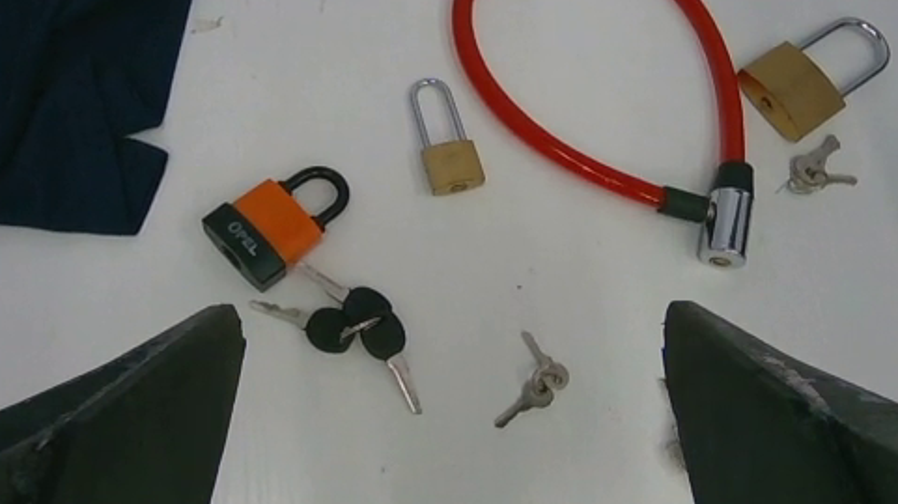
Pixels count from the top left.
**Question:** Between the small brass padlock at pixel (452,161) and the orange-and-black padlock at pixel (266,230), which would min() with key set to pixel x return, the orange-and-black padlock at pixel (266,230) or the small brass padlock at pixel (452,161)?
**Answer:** The orange-and-black padlock.

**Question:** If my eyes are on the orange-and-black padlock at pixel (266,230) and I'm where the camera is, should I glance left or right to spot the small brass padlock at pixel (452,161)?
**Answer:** Right.

